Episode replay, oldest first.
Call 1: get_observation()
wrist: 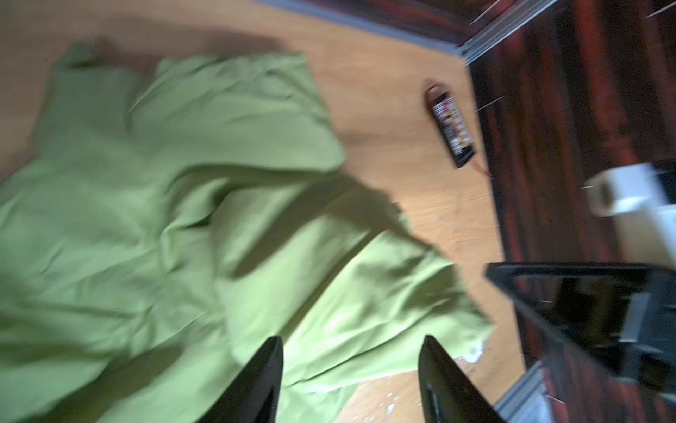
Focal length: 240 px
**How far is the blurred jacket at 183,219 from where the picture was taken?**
21.4 cm

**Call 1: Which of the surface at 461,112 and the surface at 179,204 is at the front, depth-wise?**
The surface at 179,204

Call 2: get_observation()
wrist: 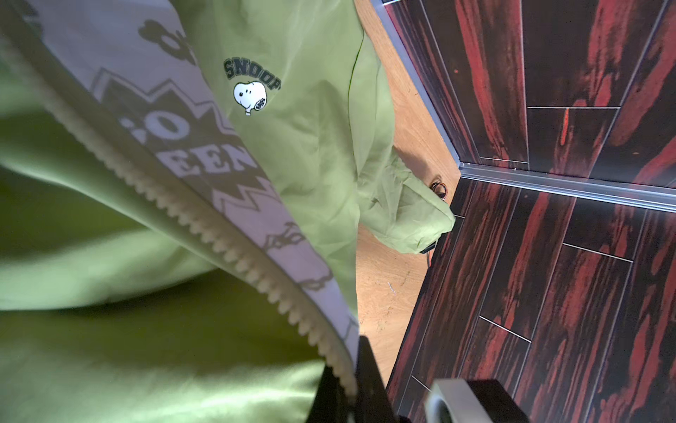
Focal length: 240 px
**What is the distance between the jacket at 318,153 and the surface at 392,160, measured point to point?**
17.0 cm

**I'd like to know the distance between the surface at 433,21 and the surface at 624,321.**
64.0 cm

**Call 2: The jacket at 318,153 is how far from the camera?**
24.3 cm

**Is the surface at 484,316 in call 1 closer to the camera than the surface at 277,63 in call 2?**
Yes

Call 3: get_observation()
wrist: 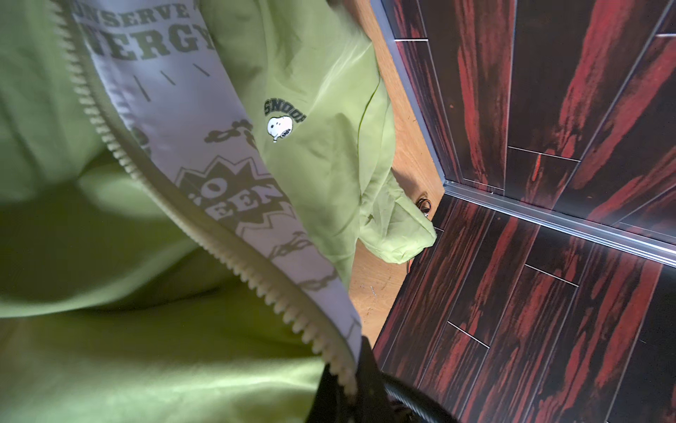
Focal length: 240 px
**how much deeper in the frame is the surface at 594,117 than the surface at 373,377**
24.2 cm

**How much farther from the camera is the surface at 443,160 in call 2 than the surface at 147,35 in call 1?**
31.0 cm

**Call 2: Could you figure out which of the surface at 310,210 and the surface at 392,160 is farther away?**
The surface at 392,160

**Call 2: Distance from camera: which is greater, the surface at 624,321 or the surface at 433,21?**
The surface at 624,321

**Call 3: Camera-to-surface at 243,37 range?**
15.2 cm

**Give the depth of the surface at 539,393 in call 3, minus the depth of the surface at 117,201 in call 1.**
34.8 cm

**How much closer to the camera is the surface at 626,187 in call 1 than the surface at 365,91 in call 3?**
9.6 cm

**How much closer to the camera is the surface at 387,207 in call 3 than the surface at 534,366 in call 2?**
11.6 cm

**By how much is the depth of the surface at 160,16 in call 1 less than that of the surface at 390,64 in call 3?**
8.7 cm

